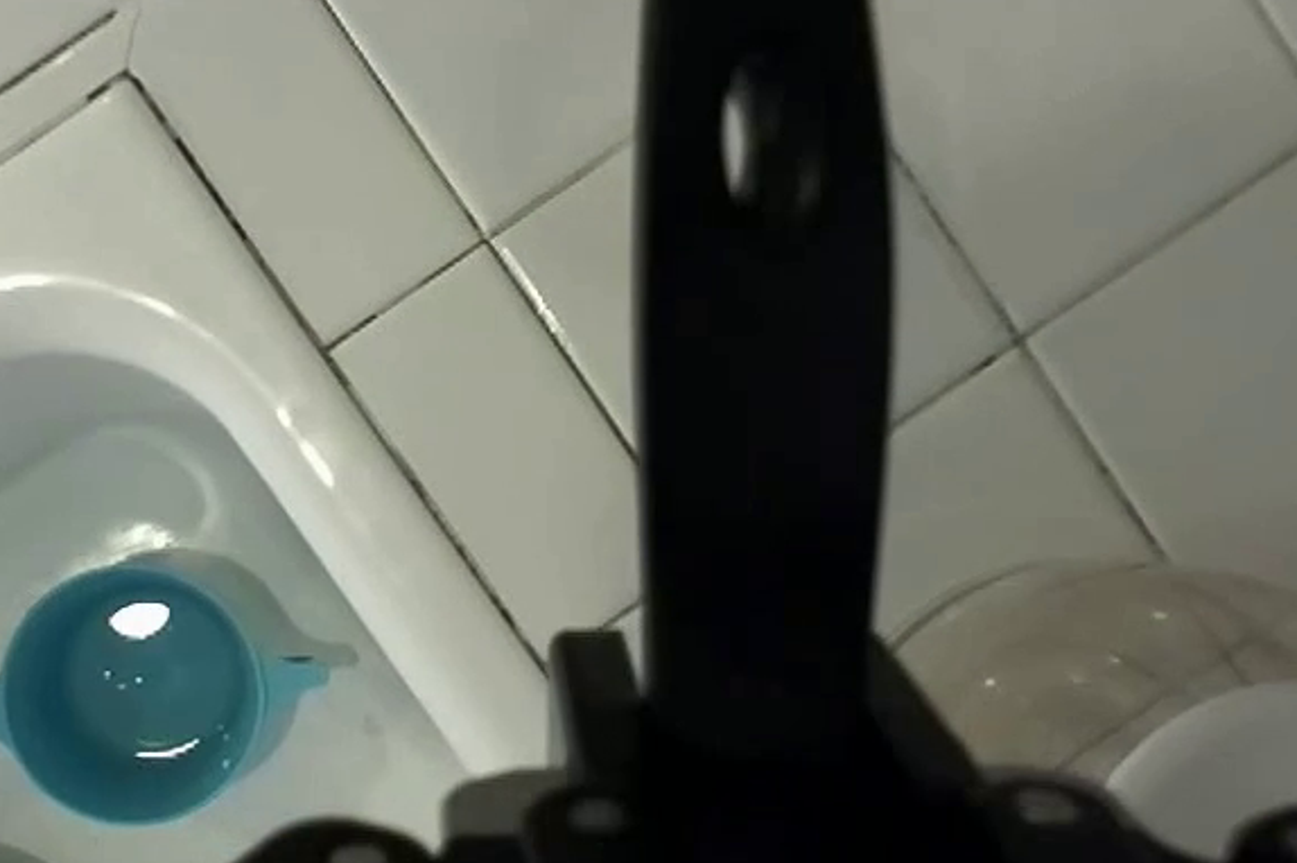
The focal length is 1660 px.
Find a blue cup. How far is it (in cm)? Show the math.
Position in the image: (136, 708)
Edge pixels: (21, 622), (244, 767)
Size in the image = sqrt((244 - 21)^2 + (767 - 622)^2) = 266 px
Physical size: about 10.0 cm
Distance = focal length * physical size / size in the image = 1660 * 10.0 / 266 = 62.4 cm
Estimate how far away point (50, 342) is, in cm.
47.8
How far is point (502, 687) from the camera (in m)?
0.483
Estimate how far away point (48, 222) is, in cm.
47.2
